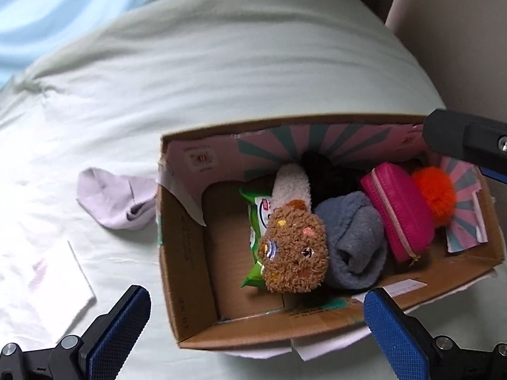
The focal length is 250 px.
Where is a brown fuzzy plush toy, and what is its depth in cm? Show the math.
Location: (293, 253)
Edges: (265, 231), (323, 225)
Span in the image = sqrt((323 - 265)^2 + (231 - 225)^2) = 58 px
True span ≈ 4.6 cm
Depth = focal length * true span / span in the image = 250 * 4.6 / 58 = 19.8 cm
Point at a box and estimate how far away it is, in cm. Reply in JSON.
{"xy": [210, 214], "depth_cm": 27.2}
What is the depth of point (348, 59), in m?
0.344
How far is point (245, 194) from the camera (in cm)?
24.7
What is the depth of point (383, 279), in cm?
23.6
